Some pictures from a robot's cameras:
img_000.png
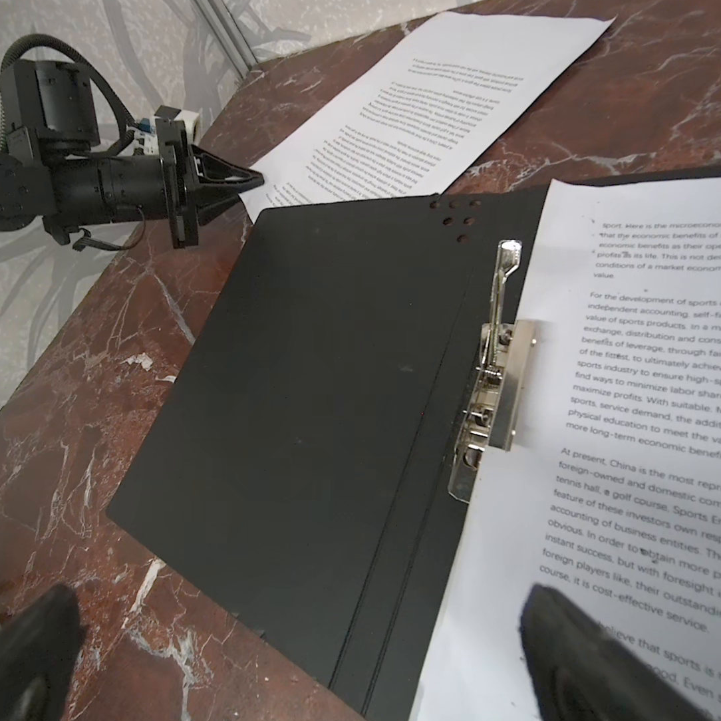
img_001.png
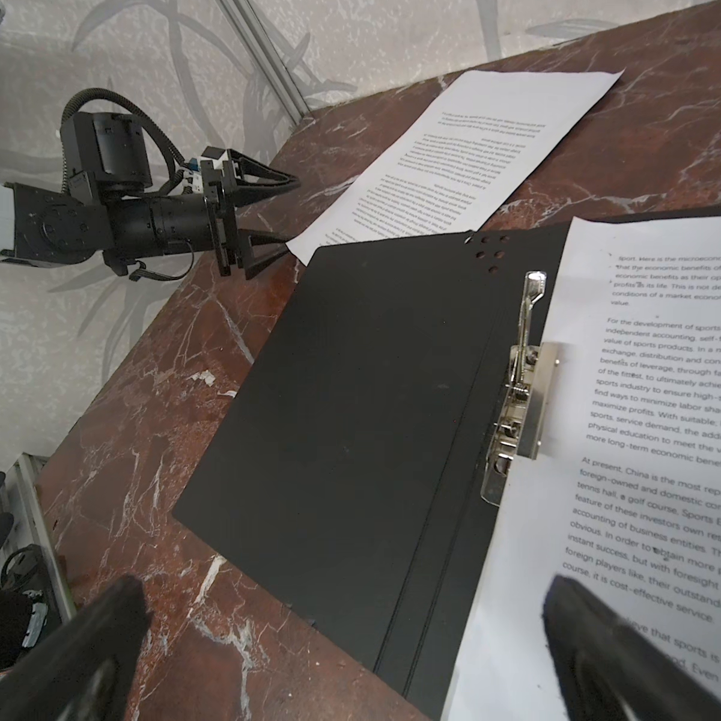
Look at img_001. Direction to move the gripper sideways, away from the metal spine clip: left.
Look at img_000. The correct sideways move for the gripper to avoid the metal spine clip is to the left.
